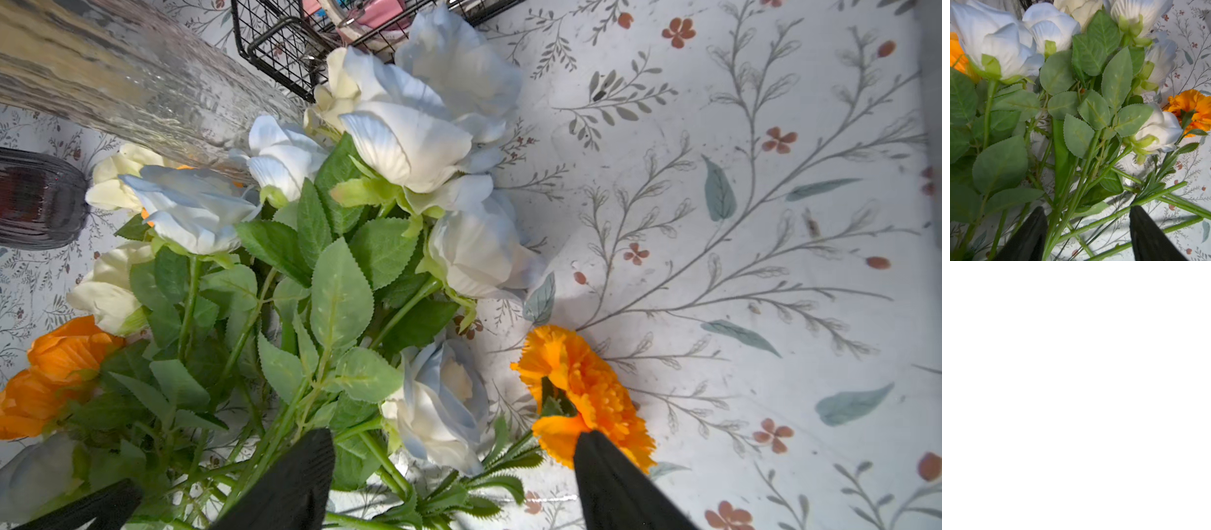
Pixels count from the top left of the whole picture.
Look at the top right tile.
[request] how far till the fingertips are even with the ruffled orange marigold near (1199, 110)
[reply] 13.2 cm
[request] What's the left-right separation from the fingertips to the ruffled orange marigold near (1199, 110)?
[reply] right: 15.8 cm
